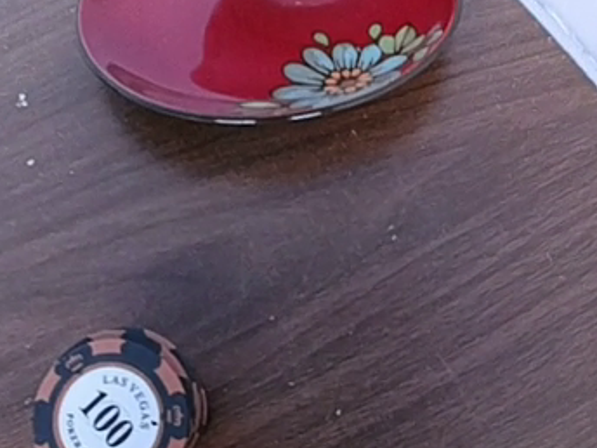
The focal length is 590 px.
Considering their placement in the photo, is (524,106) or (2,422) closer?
(2,422)

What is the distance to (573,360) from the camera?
168mm

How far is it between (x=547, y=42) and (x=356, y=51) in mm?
87

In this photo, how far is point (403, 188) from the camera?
0.200m

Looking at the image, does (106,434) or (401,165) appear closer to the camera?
(106,434)

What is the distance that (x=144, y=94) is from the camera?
198 millimetres

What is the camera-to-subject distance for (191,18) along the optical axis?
23.5 centimetres

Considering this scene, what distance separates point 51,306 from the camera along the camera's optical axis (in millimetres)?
185

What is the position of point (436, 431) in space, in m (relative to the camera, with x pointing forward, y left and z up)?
(0.161, -0.041, -0.060)

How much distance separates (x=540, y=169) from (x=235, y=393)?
13.3cm

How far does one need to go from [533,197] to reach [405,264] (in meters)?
0.055

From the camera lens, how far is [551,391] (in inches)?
6.47

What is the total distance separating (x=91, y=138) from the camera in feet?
0.714

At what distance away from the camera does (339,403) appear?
166 mm

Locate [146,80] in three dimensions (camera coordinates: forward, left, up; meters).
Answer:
(0.206, 0.055, 0.053)

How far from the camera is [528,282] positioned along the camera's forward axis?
0.182 m

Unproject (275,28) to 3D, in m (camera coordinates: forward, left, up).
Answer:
(0.230, 0.009, 0.079)

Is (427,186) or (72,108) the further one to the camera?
(72,108)

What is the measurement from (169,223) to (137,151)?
0.034 m

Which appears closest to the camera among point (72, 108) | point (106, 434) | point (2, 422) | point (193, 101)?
point (106, 434)

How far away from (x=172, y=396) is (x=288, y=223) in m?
0.081

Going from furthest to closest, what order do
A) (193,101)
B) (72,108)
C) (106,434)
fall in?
(72,108) → (193,101) → (106,434)

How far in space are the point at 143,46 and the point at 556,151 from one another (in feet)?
0.536
